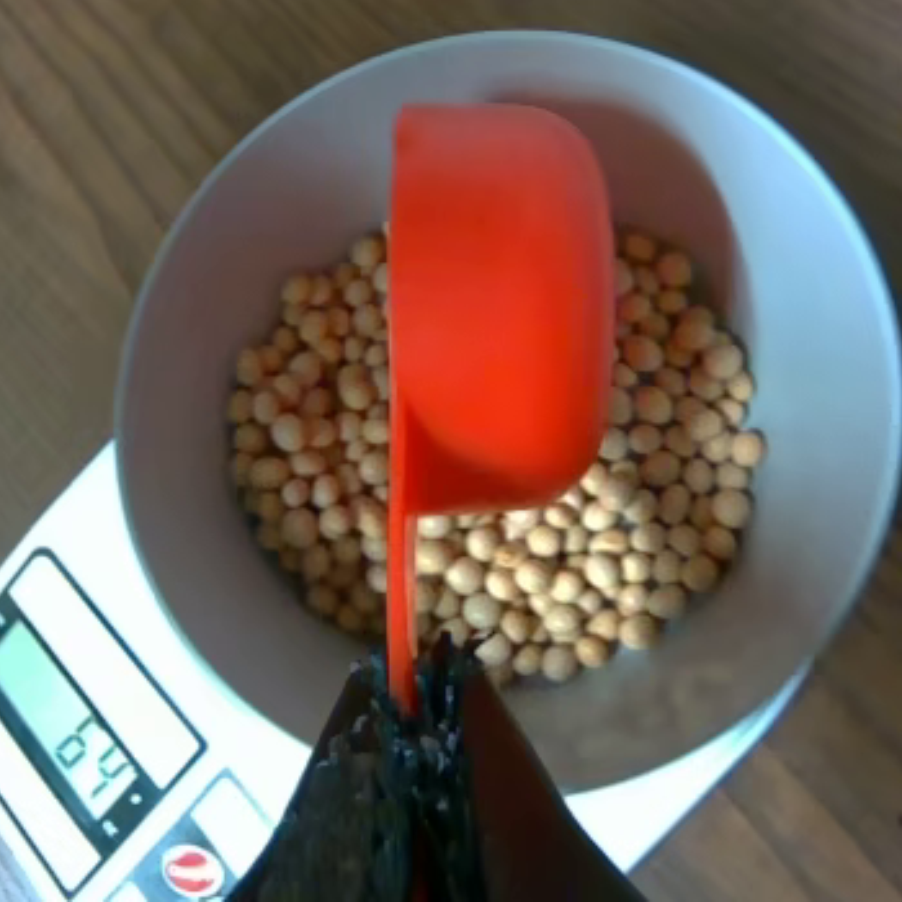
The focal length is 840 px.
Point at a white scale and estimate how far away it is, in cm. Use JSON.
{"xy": [130, 771], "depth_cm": 19.8}
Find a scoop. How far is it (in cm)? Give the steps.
Pixel: (501, 233)
Edges: (394, 406), (607, 408)
Apparent span = √((607 - 394)² + (408 - 406)²) = 213 px
Physical span ≈ 2.8 cm
Depth = focal length · physical span / apparent span = 840 · 2.8 / 213 = 11.0 cm
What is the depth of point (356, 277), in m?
0.173
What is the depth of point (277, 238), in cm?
16.0
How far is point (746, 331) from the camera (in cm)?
15.0
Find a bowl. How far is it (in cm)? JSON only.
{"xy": [720, 184], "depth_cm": 13.5}
